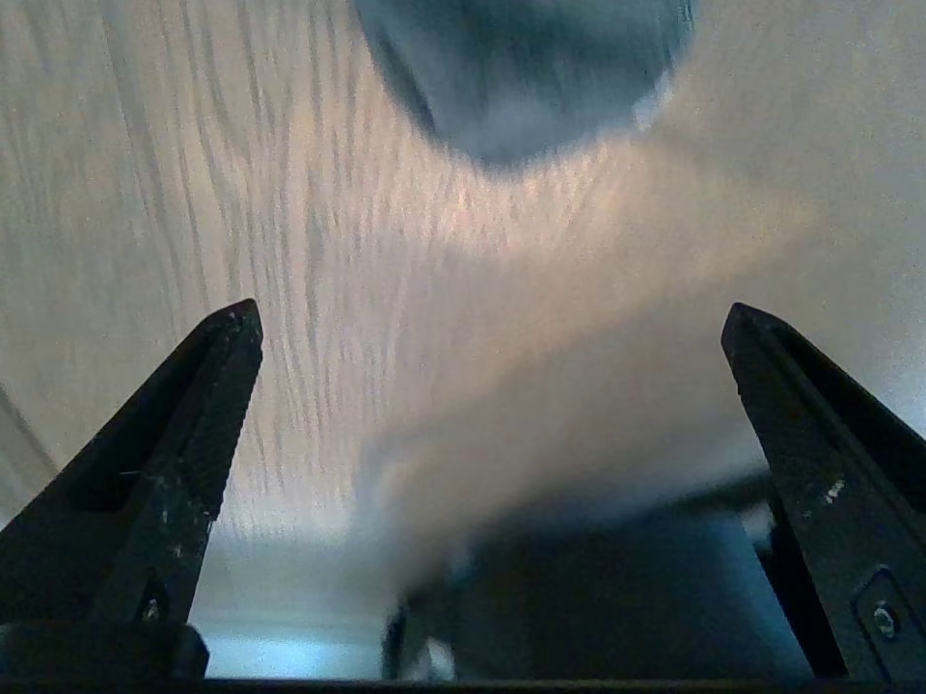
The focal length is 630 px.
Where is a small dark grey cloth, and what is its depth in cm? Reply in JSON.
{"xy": [516, 75], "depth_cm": 19.5}
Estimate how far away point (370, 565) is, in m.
0.679
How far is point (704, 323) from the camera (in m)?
0.343
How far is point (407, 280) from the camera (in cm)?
31.0
